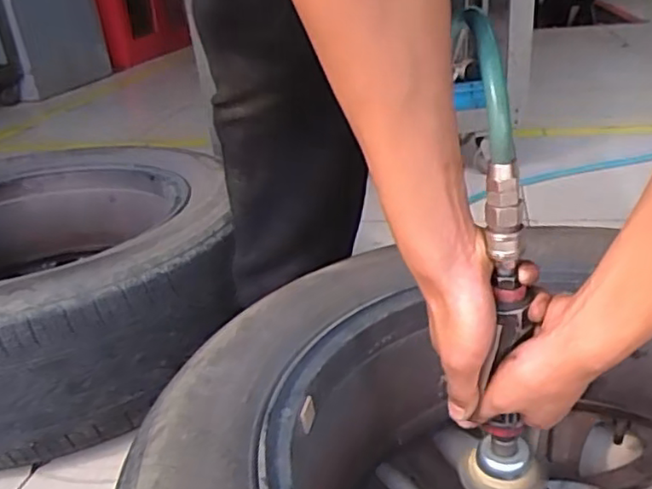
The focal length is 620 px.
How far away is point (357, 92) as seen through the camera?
1.185 feet

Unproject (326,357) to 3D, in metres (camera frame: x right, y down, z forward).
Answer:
(0.001, 0.098, 0.528)

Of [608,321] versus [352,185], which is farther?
[352,185]

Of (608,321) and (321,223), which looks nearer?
(608,321)

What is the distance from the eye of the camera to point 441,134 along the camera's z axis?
380 mm

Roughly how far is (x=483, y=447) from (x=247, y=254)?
288 mm

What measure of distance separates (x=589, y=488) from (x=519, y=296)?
23.3 cm

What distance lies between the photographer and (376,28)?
342 mm

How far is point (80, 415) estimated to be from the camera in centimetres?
66.4

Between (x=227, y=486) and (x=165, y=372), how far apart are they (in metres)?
0.370

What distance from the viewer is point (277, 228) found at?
23.04 inches

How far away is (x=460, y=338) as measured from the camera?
400 millimetres

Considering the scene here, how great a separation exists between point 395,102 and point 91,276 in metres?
0.441

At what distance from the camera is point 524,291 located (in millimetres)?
418

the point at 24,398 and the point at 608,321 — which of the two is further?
the point at 24,398

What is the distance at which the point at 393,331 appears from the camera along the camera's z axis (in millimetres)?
592

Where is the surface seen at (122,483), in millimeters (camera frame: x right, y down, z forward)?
(-133, 157, 396)

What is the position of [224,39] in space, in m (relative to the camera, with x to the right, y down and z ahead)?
(-0.076, -0.152, 0.484)

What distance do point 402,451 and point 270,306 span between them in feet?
0.673

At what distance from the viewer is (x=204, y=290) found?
0.742 metres

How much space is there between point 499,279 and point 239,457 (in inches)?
8.31
